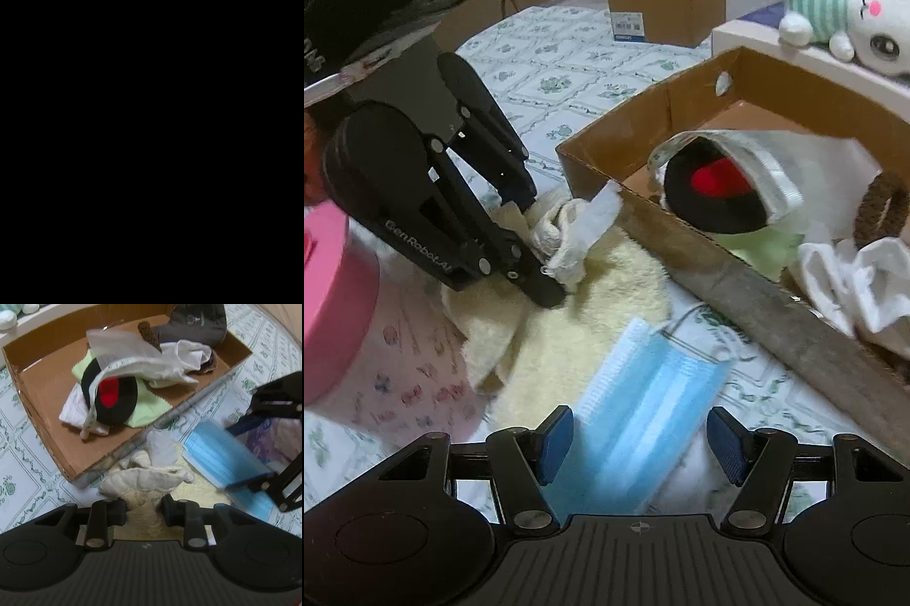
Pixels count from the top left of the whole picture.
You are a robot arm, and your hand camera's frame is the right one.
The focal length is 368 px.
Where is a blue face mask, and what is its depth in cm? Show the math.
Position in the image: (640, 404)
Edge pixels: (588, 385), (686, 452)
Size in pixels = sqrt((686 - 588)^2 + (452 - 385)^2) = 119 px
True size ≈ 6.0 cm
Depth = focal length * true size / size in pixels = 368 * 6.0 / 119 = 18.6 cm
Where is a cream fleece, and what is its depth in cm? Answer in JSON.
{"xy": [562, 330], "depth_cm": 19.6}
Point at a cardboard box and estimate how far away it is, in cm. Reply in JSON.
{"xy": [743, 280], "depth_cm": 15.9}
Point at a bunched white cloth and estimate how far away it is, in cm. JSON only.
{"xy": [567, 232], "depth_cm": 16.8}
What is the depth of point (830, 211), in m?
0.199
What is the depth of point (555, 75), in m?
0.364
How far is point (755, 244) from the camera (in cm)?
21.7
